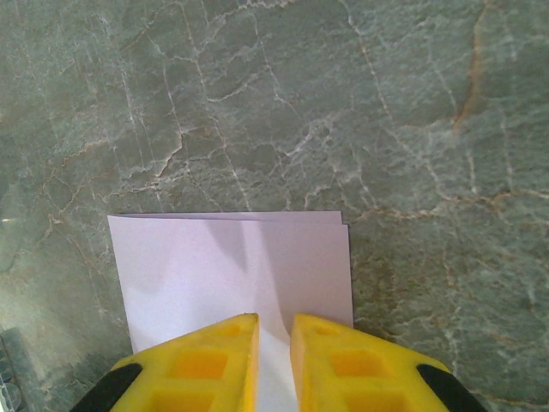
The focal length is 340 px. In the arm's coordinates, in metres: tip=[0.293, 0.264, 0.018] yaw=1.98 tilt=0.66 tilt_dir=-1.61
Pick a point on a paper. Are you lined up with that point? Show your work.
Paper: at (191, 274)
Where the gripper would land if lowered vertically: (283, 325)
Error right in the image ≈ -0.037 m
Error up in the image ≈ 0.008 m
Image right, in the arm's axes = (cos(yaw), sin(yaw)) = (cos(1.98), sin(1.98)) = (-0.398, 0.917)
Image up, in the arm's axes = (-sin(yaw), cos(yaw)) = (-0.917, -0.398)
Move = error right * image right + error up * image up = -0.037 * (-0.398, 0.917) + 0.008 * (-0.917, -0.398) = (0.007, -0.037) m
Goal = tip + move = (0.293, 0.264) + (0.007, -0.037) = (0.300, 0.227) m
Length of the move = sqrt(0.007^2 + (-0.037)^2) = 0.038 m
Lined up (within 0.02 m)? 0.038 >= 0.02, so no
